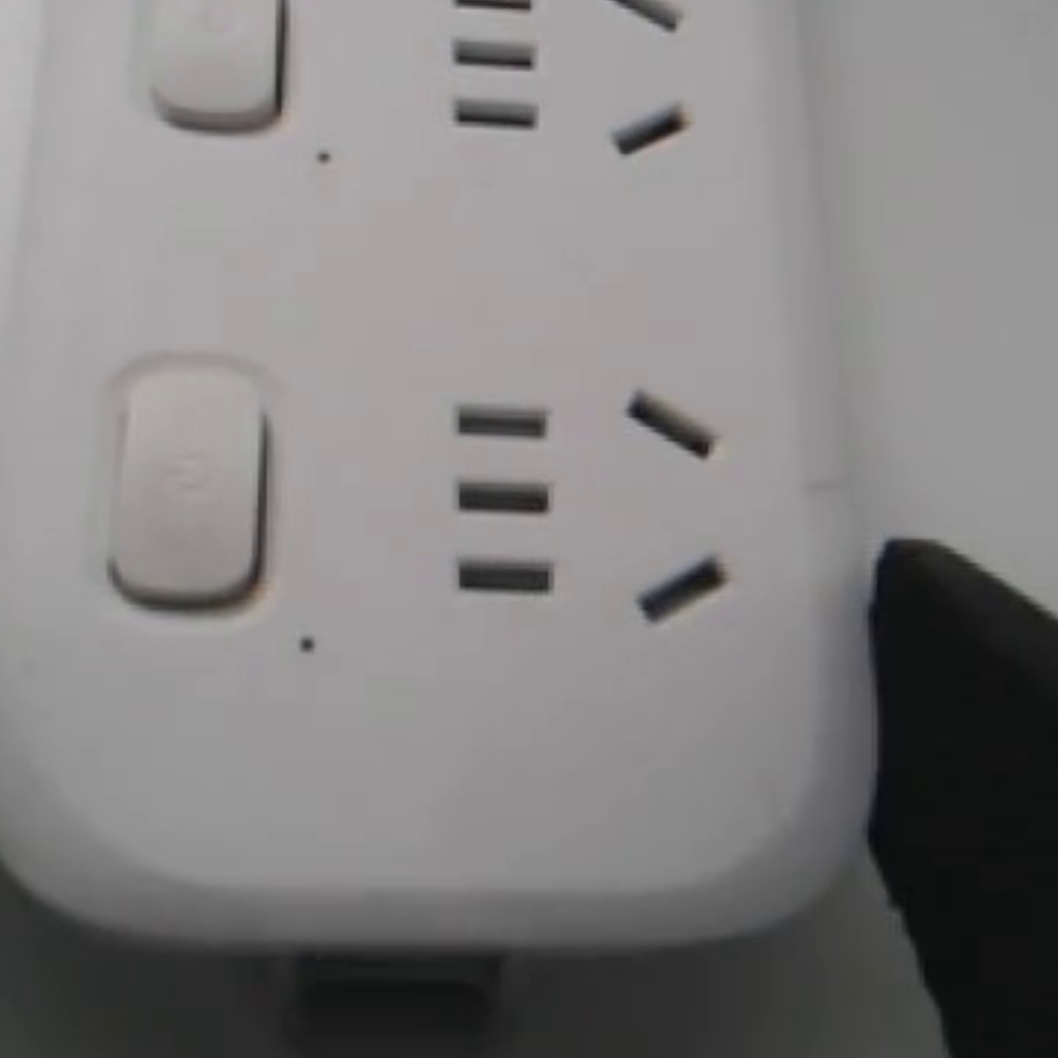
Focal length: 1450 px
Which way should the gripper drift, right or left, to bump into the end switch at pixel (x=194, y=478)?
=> left
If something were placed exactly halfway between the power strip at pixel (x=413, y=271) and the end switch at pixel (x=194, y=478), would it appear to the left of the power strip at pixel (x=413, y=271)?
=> yes
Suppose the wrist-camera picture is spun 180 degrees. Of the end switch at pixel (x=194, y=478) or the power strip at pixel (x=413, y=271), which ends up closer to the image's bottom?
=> the power strip
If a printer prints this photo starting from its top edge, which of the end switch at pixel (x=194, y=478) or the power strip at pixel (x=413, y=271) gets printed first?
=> the power strip
